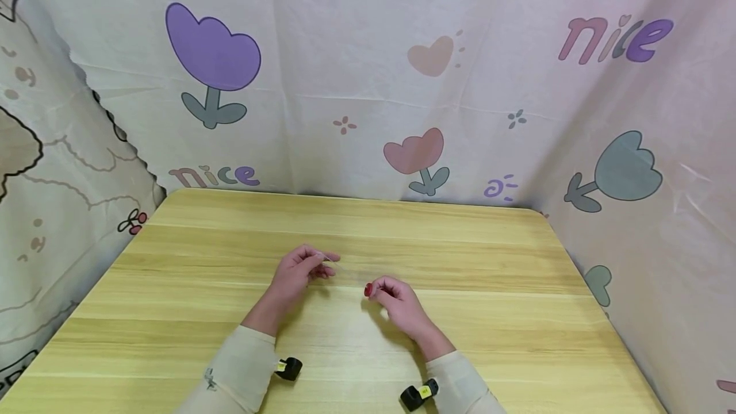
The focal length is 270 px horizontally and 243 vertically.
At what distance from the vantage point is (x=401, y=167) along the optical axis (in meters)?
0.652

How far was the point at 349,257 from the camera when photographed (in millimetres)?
581

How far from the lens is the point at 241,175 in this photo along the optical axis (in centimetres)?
66.3

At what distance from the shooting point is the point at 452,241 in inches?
25.52

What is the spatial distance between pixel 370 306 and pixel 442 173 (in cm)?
40.8

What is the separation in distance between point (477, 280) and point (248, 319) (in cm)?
44.9

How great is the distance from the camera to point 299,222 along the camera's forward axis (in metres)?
0.635

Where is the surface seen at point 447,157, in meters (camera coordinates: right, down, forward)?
(0.179, -0.134, 0.661)

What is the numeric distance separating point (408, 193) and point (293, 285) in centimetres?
42.8

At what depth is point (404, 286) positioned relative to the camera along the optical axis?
0.476 m

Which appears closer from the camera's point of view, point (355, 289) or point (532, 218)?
point (355, 289)

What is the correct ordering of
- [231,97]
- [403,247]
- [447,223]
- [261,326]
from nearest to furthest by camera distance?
1. [261,326]
2. [231,97]
3. [403,247]
4. [447,223]

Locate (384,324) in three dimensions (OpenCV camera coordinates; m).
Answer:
(0.018, 0.243, 0.489)

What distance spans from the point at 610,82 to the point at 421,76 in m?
0.368

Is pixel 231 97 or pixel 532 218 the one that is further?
pixel 532 218

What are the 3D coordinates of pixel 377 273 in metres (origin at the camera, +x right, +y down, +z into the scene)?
(0.006, 0.158, 0.562)

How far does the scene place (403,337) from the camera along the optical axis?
0.476m

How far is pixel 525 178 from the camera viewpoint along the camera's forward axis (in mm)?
715

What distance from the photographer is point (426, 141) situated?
612 mm

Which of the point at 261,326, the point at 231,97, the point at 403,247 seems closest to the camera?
the point at 261,326

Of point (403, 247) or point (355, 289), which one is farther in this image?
point (403, 247)

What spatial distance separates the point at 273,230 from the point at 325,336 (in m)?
0.282

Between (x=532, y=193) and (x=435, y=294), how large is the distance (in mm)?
454
